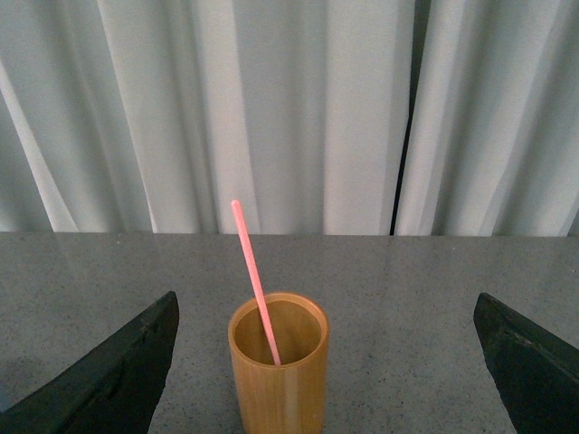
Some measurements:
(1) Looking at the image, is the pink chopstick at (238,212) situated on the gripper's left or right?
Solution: Left.
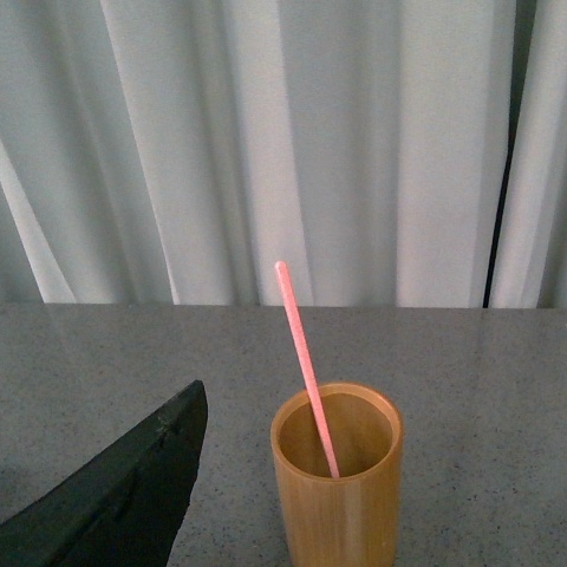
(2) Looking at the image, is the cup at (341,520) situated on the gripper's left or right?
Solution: Left.
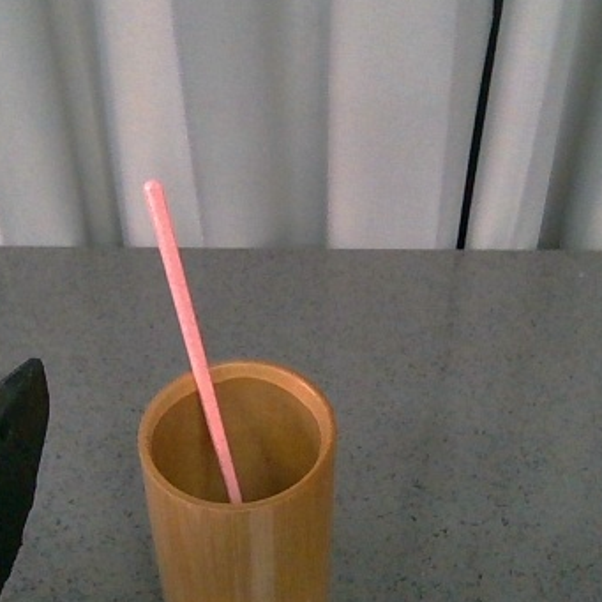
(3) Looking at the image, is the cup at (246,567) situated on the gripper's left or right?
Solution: Left.
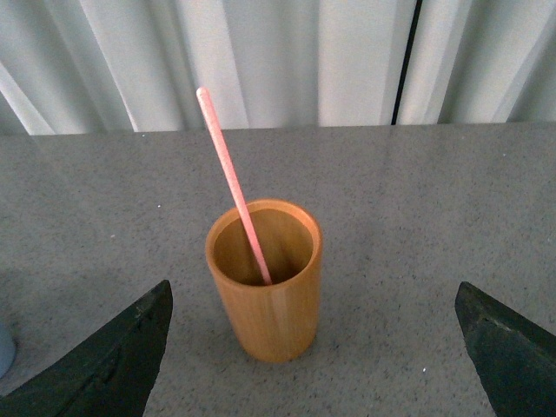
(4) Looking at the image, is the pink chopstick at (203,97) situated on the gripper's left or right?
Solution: Left.
